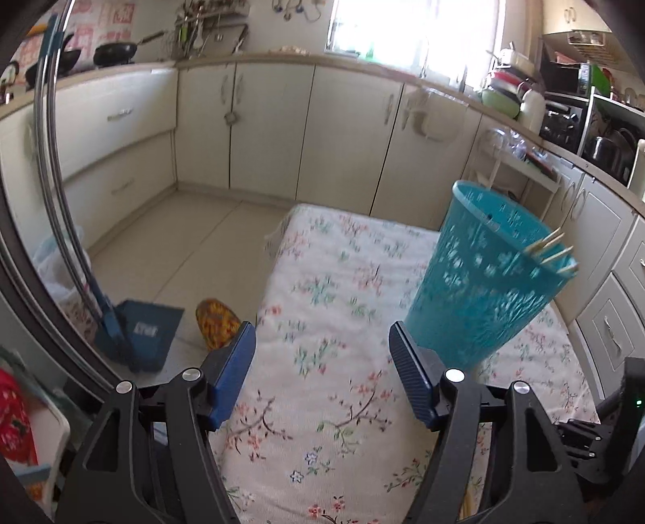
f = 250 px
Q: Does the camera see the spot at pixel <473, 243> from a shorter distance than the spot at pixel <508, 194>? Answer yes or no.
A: yes
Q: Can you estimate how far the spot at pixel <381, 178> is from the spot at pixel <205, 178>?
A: approx. 91.6cm
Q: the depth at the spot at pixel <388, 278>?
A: approx. 30.9cm
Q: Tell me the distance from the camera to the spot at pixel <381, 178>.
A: approx. 104.6cm
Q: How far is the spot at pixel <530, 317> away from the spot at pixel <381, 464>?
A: approx. 15.8cm
